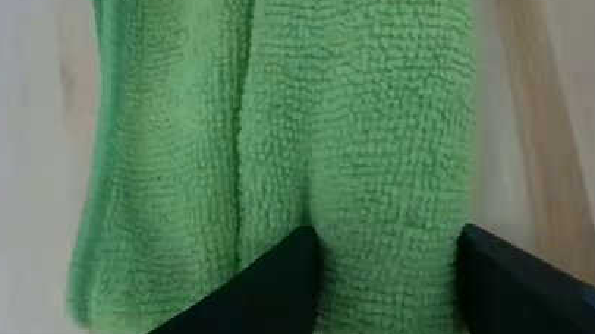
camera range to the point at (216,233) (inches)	4.5
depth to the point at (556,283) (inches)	2.8
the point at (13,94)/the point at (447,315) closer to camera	point at (447,315)
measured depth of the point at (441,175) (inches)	3.9
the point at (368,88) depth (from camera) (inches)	4.1
